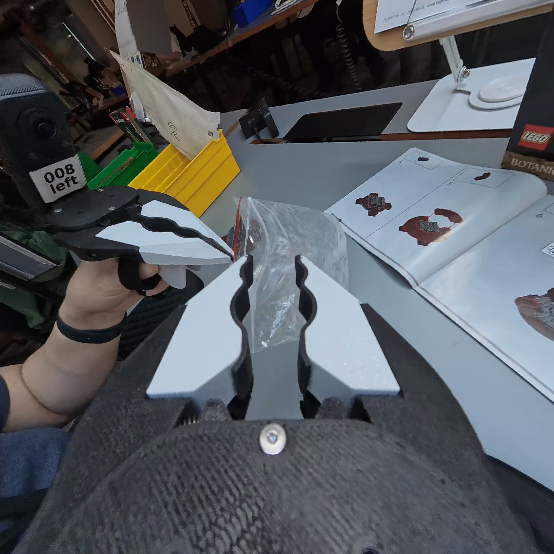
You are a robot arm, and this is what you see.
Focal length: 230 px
> Please give distance of point (527, 136) from point (91, 300). Measure in cm. Reply in plain English.
Somewhere around 48.0 cm.
> Is the distance from the camera to point (24, 32) smaller than the distance from the camera to point (16, 339)?
Nope.
> Please estimate how far point (271, 99) lies from point (156, 413). Measure in cm. Reply in plain English.
I get 346.4 cm.
> Which is closer: point (156, 413), point (527, 136)? Reply in plain English.
Point (156, 413) is nearer.
> For this image, determine the depth of point (271, 99). Measure in cm. Reply in plain English.
It's 277.2 cm away.
> Distance of point (546, 468) from the lens (cm)? Reply in plain English.
Depth: 16.3 cm.
> Please report the distance between the lens and point (91, 300). Measure in cm. Reply in plain English.
It's 22.3 cm away.
